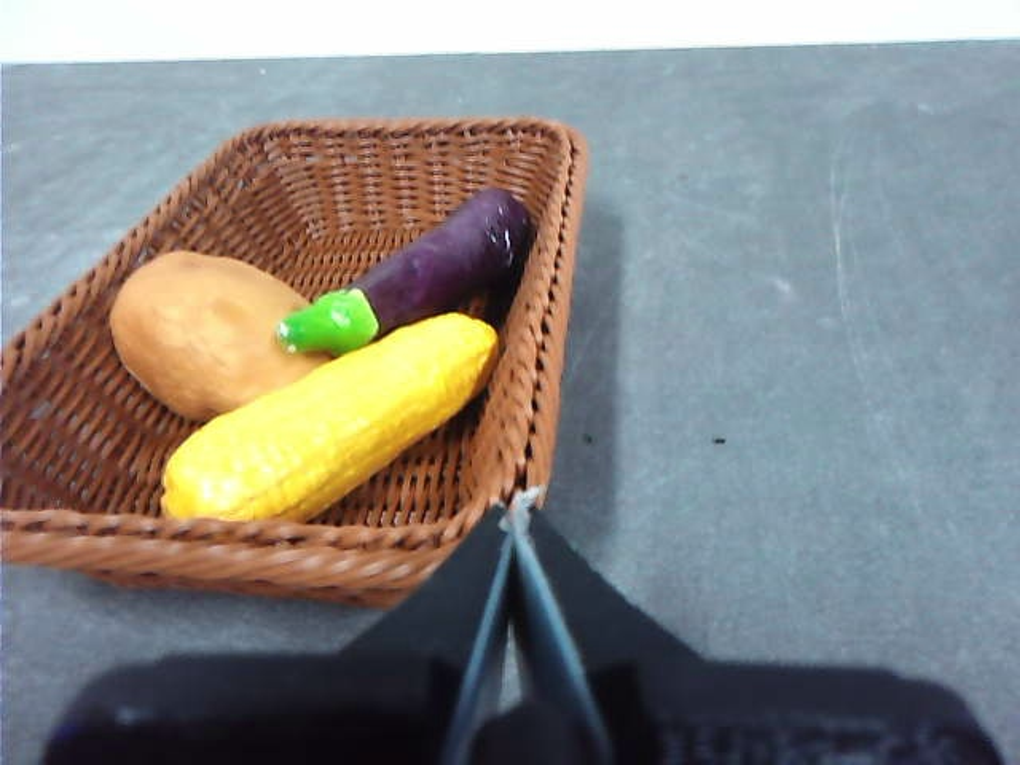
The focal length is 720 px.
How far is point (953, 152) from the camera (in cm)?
46.7
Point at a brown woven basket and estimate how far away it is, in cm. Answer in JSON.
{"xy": [309, 200], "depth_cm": 40.0}
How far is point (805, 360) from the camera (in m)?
0.320
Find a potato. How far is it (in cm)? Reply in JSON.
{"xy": [196, 317], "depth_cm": 24.8}
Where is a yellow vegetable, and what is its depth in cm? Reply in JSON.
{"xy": [278, 458], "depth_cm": 21.8}
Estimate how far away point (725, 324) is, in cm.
34.4
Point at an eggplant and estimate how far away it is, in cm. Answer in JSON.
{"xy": [472, 251], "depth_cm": 30.4}
